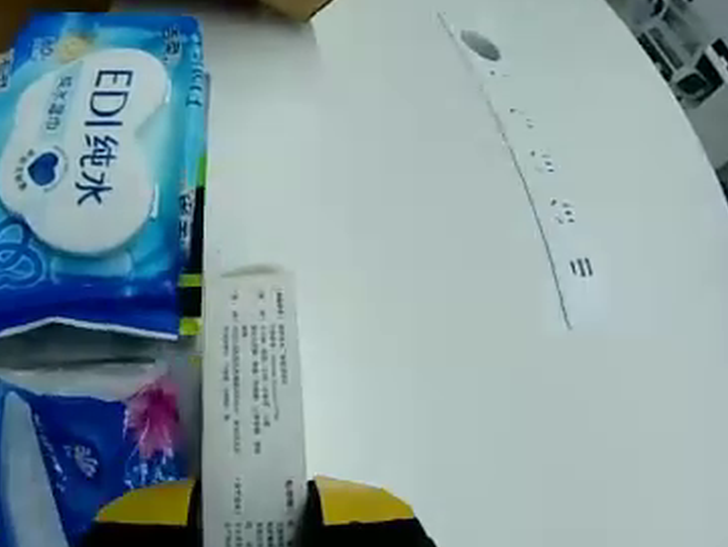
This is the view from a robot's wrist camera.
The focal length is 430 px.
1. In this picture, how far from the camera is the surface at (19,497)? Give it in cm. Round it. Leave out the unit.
8
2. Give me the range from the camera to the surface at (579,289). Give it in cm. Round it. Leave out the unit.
27
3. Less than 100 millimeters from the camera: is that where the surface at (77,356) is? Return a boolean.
False
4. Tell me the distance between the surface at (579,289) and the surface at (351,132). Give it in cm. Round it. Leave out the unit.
19
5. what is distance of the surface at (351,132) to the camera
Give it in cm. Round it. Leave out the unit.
24
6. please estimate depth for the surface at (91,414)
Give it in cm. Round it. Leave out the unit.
10
